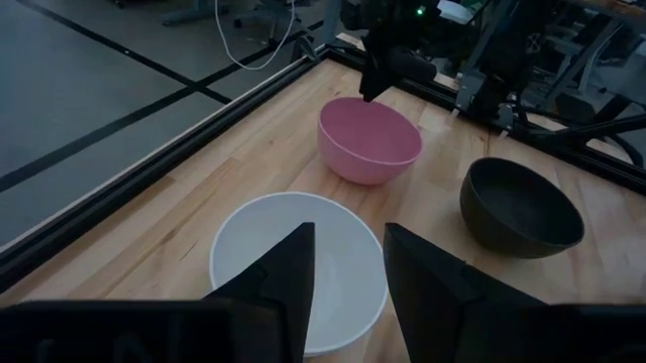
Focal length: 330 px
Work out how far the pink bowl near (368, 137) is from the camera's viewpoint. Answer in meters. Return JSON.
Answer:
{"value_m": 0.512}
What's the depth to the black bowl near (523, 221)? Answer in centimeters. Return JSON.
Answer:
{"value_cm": 45.2}
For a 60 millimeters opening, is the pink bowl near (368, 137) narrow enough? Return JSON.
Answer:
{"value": false}
